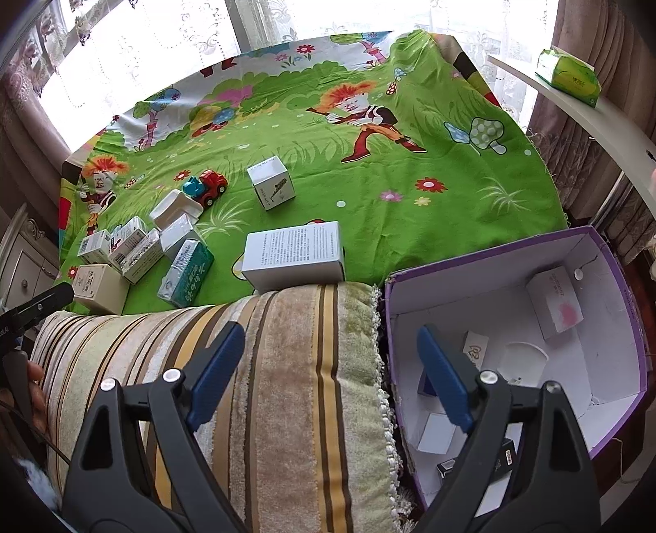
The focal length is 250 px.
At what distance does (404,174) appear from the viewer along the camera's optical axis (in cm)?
28.5

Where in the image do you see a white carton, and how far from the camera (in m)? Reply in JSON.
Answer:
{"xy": [293, 254], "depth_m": 0.201}

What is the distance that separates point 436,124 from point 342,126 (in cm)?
15.3

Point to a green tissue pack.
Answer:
[570, 78]

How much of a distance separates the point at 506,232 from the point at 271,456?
0.272m

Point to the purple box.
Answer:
(606, 254)

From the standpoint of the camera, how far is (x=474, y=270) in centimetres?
22.4

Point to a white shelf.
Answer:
(594, 119)

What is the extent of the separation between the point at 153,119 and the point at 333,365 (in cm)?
73.8

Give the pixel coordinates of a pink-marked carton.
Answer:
(555, 301)

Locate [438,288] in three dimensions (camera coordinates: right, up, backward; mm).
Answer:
(109, -34, -242)

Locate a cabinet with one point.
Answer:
(24,262)

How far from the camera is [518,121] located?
65.4 cm

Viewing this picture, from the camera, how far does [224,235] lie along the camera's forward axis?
277mm

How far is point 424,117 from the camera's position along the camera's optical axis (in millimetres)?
306

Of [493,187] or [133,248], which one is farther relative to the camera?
[133,248]

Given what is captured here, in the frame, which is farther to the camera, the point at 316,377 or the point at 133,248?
the point at 133,248

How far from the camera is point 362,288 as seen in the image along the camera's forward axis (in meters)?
0.205

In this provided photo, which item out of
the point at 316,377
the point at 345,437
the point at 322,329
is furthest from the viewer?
the point at 322,329

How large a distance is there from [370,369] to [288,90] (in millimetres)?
553

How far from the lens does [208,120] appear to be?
48.5 centimetres

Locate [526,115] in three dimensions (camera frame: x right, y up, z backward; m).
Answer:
(0.696, 0.499, -0.594)

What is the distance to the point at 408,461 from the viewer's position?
125 millimetres
